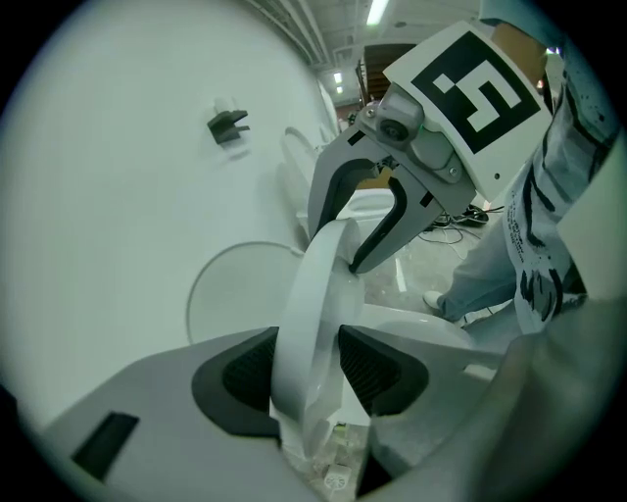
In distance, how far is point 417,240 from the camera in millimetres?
1074

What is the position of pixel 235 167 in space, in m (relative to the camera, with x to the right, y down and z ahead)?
(-0.352, -0.380, 0.575)

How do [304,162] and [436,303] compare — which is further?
[304,162]

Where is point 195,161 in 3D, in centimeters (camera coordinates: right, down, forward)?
(-41.9, -31.9, 39.7)

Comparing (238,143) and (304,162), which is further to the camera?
(304,162)

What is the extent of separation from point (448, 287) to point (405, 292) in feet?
0.98

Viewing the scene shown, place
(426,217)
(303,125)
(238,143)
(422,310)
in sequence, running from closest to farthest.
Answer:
1. (426,217)
2. (238,143)
3. (422,310)
4. (303,125)

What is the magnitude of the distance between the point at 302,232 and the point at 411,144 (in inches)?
41.44

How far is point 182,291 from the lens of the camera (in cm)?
35.7

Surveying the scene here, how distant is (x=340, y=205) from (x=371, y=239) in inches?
2.03

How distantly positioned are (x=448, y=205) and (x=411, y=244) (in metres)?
1.20

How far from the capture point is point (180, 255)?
0.36 meters

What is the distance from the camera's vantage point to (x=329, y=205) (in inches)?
5.36

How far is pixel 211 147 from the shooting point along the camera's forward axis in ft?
1.47

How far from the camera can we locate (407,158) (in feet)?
0.30

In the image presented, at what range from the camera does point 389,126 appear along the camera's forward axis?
78mm

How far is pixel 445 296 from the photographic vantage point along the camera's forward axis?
0.62 m

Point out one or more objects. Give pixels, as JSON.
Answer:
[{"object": "seat", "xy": [316, 293]}]
